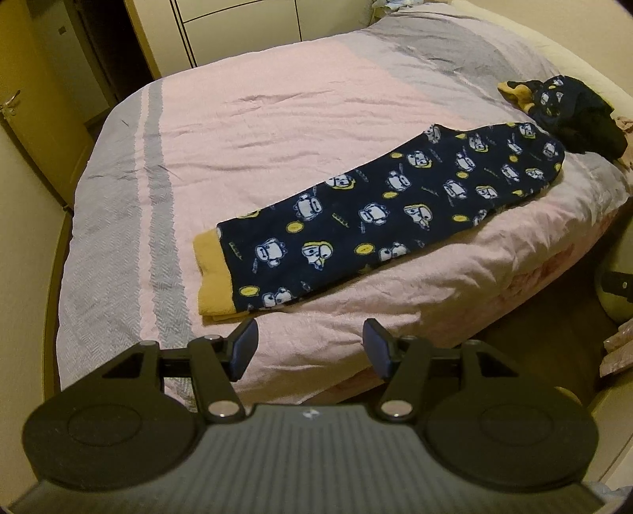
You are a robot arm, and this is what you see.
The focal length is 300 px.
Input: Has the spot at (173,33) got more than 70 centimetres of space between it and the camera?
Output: Yes.
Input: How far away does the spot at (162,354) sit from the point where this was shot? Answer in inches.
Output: Around 3.4 inches.
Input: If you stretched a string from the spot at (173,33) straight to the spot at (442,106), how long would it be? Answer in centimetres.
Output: About 185.1 centimetres, straight-line.
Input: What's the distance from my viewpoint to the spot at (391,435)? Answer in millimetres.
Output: The depth is 52 millimetres.
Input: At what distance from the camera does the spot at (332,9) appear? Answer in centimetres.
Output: Close to 165.6 centimetres.
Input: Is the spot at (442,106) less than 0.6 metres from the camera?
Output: No.
